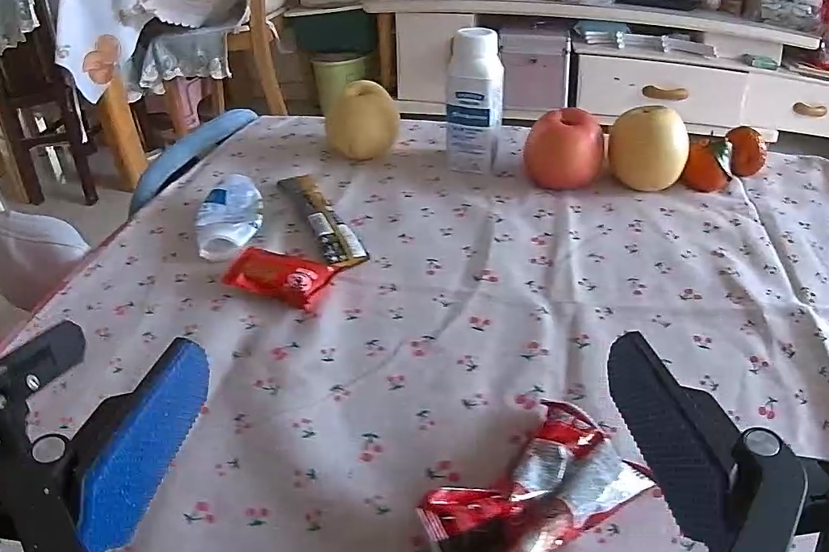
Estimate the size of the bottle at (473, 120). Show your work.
True size: about 13.8 cm
Opposite edges: (472, 172), (476, 27)
Apparent size = sqrt((476 - 472)^2 + (172 - 27)^2) = 145 px
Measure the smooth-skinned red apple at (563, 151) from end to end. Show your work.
True size: about 7.4 cm
Opposite edges: (563, 109), (563, 190)
Apparent size = 190 - 109 = 81 px
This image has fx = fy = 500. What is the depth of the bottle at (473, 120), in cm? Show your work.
Depth = focal length * true size / apparent size = 500 * 13.8 / 145 = 47.6 cm
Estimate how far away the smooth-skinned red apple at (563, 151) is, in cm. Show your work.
Depth = focal length * true size / apparent size = 500 * 7.4 / 81 = 45.7 cm
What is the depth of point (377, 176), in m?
0.49
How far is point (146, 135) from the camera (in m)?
1.65
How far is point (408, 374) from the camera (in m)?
0.28
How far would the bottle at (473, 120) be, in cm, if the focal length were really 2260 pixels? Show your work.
Depth = focal length * true size / apparent size = 2260 * 13.8 / 145 = 215.1 cm
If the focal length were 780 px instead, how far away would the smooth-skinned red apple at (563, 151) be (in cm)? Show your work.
Depth = focal length * true size / apparent size = 780 * 7.4 / 81 = 71.3 cm
